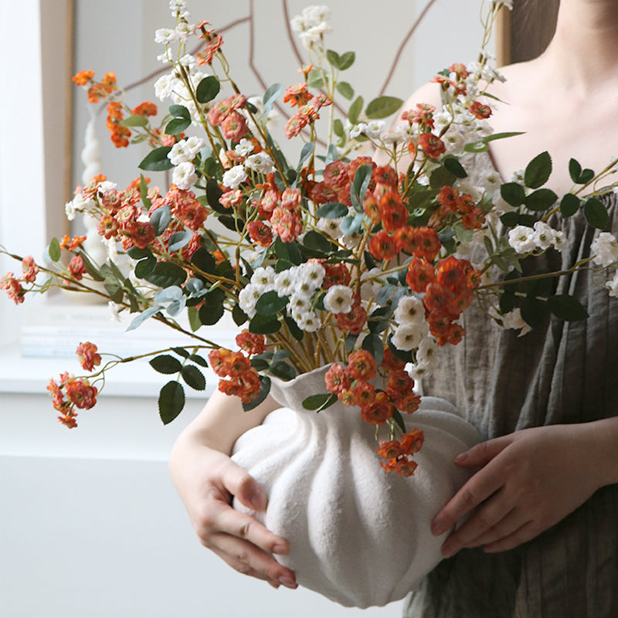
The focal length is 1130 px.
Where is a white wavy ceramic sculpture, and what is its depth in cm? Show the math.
Pixel: (353, 494)
Edge pixels: (267, 417), (432, 568)
Size in pixels = √((432 − 267)² + (568 − 417)²) = 224 px
Real size ≈ 22.0 cm
Distance = focal length × real size / size in pixels = 1130 × 22.0 / 224 = 111.0 cm
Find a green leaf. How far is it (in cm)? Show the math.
Pixel: (171, 401)
Edge pixels: (166, 424), (175, 381)
Size in pixels = √((175 − 166)² + (424 − 381)²) = 44 px
Real size ≈ 4.1 cm
Distance = focal length × real size / size in pixels = 1130 × 4.1 / 44 = 105.3 cm
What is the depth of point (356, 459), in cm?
111.9
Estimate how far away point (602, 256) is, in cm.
99.8
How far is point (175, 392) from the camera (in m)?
1.052
